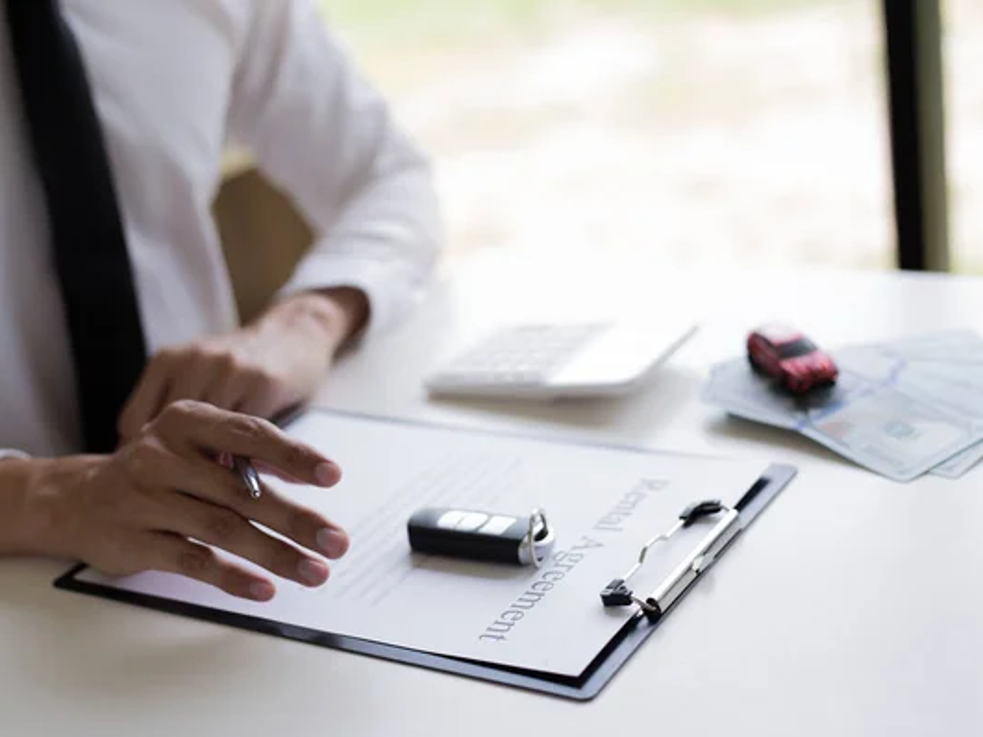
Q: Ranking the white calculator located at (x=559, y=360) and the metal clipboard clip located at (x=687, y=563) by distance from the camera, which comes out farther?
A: The white calculator is more distant.
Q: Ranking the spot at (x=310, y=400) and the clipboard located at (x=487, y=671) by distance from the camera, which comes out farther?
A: The spot at (x=310, y=400) is more distant.
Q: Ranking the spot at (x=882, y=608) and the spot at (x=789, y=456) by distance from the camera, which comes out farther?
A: The spot at (x=789, y=456) is more distant.
